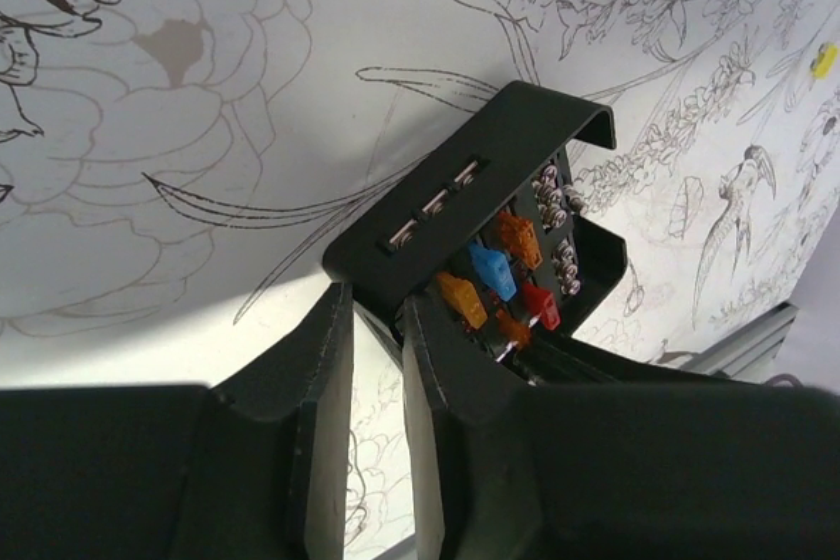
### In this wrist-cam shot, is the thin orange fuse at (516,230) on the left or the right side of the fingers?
right

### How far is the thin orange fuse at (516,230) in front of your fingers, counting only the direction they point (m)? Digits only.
0.019

